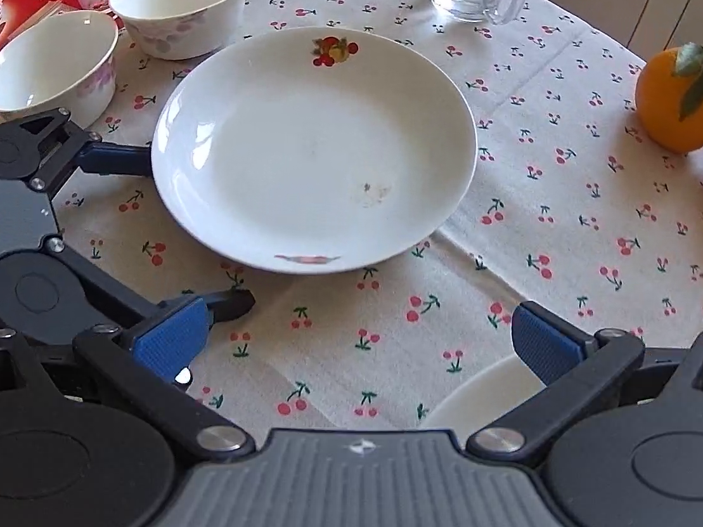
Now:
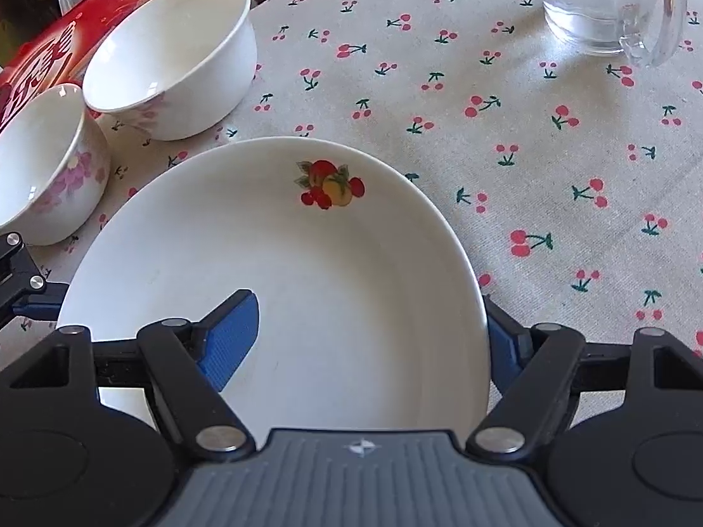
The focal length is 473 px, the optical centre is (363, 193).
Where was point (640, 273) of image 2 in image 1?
[515, 121]
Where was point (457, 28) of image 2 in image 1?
[375, 4]
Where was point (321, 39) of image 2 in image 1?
[279, 5]
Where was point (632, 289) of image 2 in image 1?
[513, 127]
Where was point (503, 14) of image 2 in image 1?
out of view
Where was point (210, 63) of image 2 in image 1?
out of view
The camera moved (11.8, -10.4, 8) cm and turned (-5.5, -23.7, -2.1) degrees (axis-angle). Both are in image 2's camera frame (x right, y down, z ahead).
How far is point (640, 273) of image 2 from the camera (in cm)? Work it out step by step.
In image 1: (515, 121)
Lens distortion: too large to triangulate
Depth ≈ 16.3 cm
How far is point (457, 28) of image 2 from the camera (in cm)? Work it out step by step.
In image 1: (375, 4)
Lens distortion: too large to triangulate
Depth ≈ 25.9 cm
